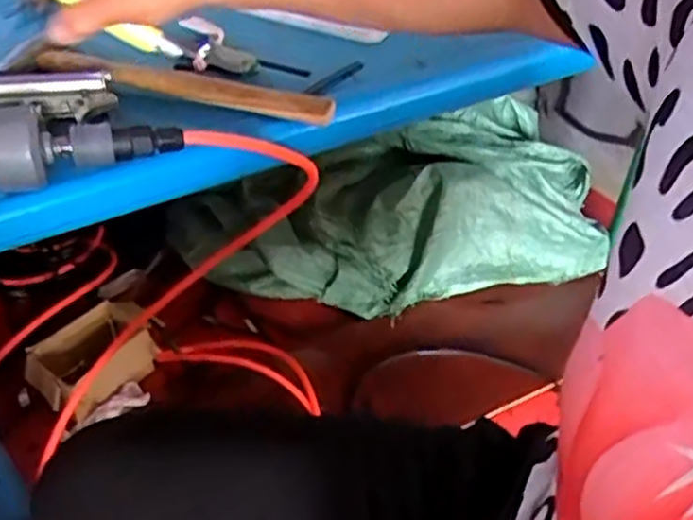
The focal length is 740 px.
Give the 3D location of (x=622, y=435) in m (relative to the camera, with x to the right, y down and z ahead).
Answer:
(0.090, 0.057, 0.241)

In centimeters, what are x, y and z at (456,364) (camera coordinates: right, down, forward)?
(15.3, 14.6, 103.5)

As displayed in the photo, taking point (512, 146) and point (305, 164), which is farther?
point (512, 146)

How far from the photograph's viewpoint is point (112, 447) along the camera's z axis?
0.47 metres

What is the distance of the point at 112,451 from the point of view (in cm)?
46.1

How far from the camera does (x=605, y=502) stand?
0.24 metres

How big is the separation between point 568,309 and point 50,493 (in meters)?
0.85

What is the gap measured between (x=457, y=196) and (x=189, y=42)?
1.707ft

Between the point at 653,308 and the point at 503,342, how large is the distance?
33.23 inches

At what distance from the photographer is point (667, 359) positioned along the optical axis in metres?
0.24

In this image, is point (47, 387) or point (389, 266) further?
point (389, 266)

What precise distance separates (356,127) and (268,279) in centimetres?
50.2

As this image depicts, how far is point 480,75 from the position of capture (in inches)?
26.39

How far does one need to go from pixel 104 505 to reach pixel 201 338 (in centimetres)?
64.5

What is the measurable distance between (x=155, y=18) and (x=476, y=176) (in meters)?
0.70

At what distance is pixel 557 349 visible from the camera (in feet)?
3.52

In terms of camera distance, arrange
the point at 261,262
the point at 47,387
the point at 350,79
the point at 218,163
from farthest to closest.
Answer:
the point at 261,262 > the point at 47,387 > the point at 350,79 > the point at 218,163

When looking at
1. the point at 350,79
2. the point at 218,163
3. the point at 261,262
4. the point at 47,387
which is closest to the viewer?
the point at 218,163

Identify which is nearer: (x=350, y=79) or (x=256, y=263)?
(x=350, y=79)

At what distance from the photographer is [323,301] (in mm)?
1102

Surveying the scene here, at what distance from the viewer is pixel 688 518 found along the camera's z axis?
0.689 ft

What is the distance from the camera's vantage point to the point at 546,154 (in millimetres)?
1152

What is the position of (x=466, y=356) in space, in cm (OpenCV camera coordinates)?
(17.0, 13.7, 104.5)
